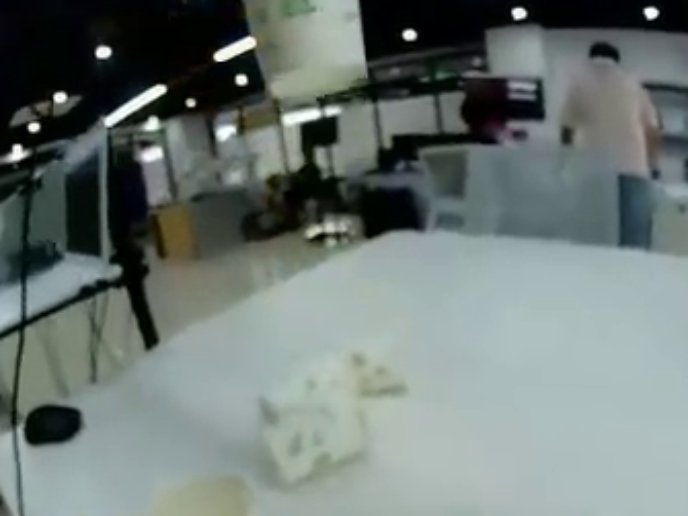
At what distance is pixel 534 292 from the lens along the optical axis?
71.4cm

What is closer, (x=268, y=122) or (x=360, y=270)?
(x=360, y=270)

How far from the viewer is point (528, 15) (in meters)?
4.299

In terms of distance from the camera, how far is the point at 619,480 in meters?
0.273

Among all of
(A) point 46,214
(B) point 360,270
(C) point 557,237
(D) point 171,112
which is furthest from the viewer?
(D) point 171,112

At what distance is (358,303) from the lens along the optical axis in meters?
0.761

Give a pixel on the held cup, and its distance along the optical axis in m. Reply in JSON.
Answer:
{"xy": [300, 13], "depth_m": 0.182}

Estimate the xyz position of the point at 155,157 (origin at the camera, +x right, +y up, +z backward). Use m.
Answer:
(-2.506, 1.456, -5.420)

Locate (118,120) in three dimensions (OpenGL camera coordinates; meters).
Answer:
(-2.952, 1.981, -5.094)

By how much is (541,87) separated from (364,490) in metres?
3.214

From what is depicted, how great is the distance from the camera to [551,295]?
2.279ft

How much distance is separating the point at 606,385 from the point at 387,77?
5796mm

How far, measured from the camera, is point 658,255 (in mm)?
879

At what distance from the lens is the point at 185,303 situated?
372.1 centimetres

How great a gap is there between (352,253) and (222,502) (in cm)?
96.1

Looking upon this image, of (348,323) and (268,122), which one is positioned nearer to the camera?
(348,323)

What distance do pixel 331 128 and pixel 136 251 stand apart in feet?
14.043

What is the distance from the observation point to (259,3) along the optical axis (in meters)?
0.187
